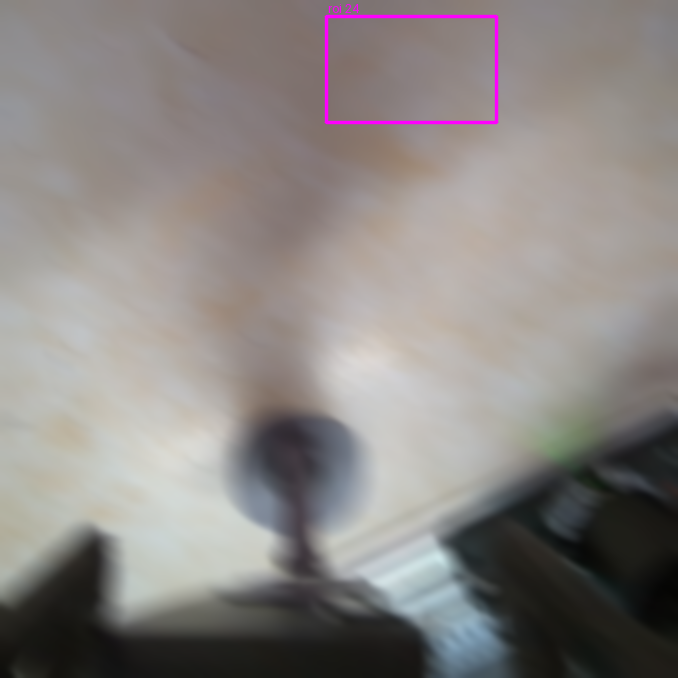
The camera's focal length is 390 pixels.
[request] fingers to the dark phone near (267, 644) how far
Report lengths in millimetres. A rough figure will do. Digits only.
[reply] 23
